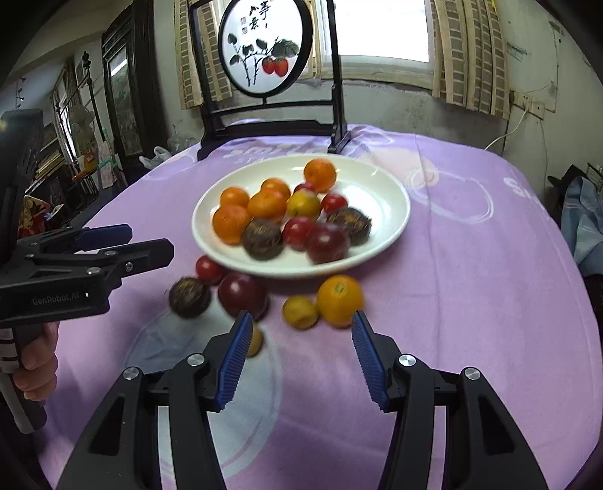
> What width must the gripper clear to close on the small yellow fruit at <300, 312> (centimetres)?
Something like 2.8 centimetres.
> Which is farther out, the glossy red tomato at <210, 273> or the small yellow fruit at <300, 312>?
I'd go with the glossy red tomato.
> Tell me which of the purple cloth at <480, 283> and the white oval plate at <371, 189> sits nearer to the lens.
The purple cloth is closest.
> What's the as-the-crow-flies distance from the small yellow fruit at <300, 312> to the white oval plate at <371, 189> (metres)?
Roughly 0.206 metres in a straight line.
